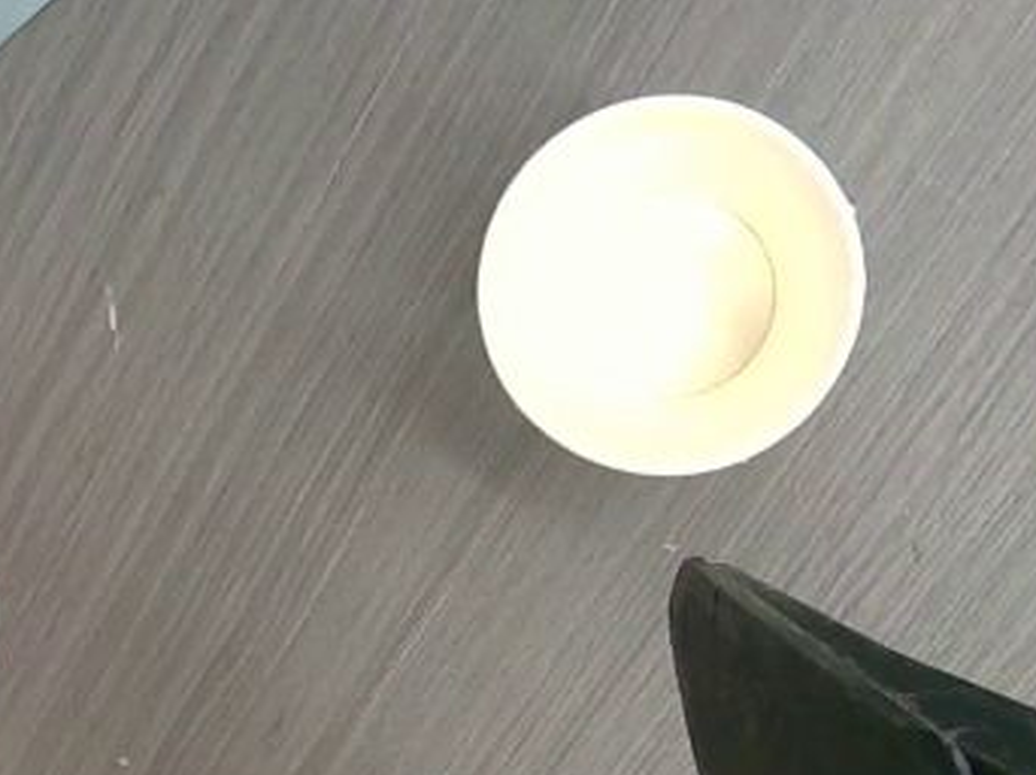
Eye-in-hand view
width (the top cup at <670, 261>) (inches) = 3.4
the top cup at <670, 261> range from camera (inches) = 14.1
